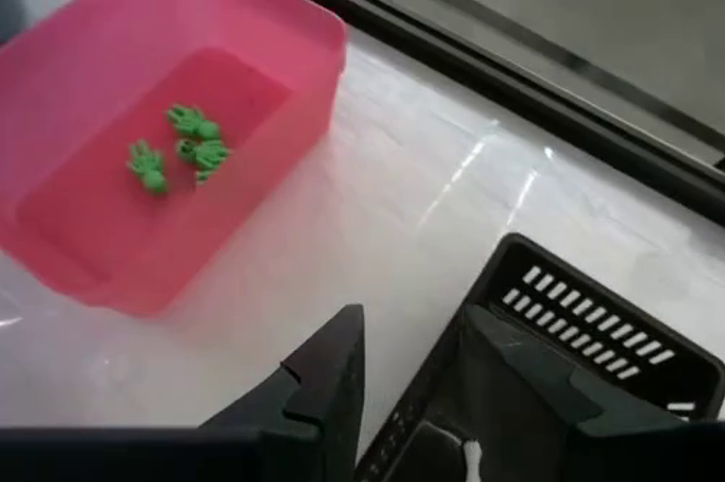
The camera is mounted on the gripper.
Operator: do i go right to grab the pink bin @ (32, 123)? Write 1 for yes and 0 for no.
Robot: 0
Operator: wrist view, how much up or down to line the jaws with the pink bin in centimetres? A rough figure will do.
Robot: Up 3 centimetres.
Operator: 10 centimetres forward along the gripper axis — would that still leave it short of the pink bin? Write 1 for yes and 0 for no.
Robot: 1
